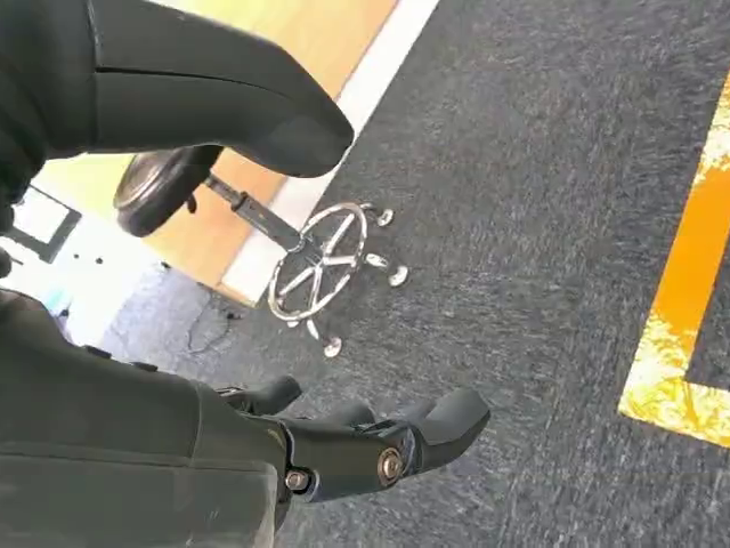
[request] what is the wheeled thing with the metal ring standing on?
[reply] it's standing on the dark grey floor.
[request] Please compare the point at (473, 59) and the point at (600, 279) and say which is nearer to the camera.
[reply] The point at (600, 279)
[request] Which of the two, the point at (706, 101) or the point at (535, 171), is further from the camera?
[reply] The point at (535, 171)
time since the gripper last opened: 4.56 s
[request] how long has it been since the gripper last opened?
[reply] it's been 4.56 s since the gripper last opened.
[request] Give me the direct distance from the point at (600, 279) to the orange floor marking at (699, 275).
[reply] Approximately 4.7 in
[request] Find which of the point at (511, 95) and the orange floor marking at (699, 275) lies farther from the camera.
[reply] The point at (511, 95)
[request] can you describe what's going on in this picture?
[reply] dark robot fingers reach in from the left over a dark grey floor. a wheeled stool with a shiny metal ring stands near a light wood surface, and there's a strip of orange and yellow marking on the floor at the right. a bright white area shows at the left edge.
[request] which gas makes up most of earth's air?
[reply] nitrogen
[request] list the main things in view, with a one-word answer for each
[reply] stool, floor, tape, fingers
